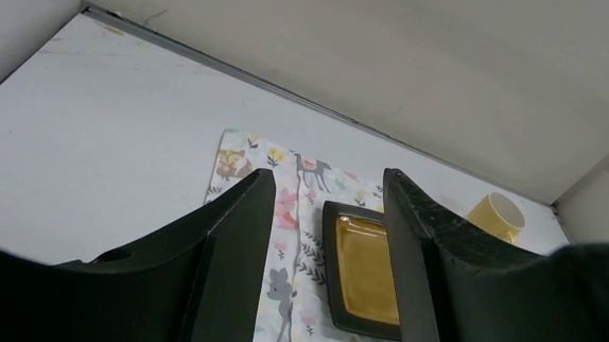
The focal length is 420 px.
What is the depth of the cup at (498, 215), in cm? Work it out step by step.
Physical span ≈ 8.1 cm
Endpoints: (478, 203), (521, 230)
Span in pixels = sqrt((521 - 478)^2 + (230 - 203)^2) = 51 px
Depth = focal length * physical span / span in pixels = 420 * 8.1 / 51 = 66.7 cm
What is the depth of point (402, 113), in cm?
88.3
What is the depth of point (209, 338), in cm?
8.0
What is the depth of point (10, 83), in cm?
50.8
